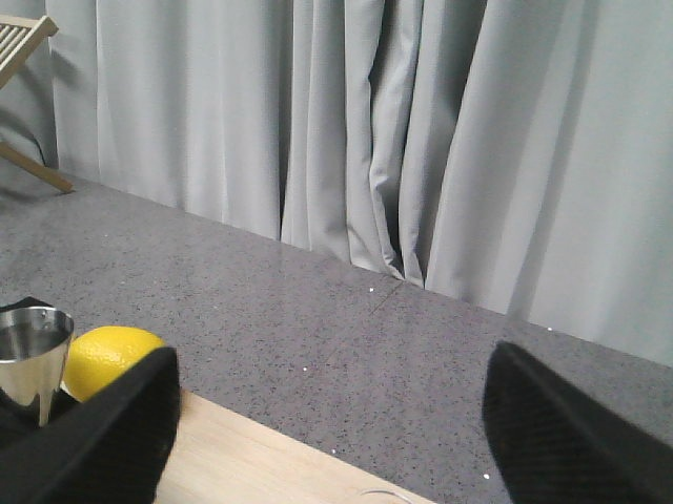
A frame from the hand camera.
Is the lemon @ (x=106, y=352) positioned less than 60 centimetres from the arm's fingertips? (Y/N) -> Y
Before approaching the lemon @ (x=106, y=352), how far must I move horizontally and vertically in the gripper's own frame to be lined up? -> left: 16.9 centimetres; down: 13.9 centimetres
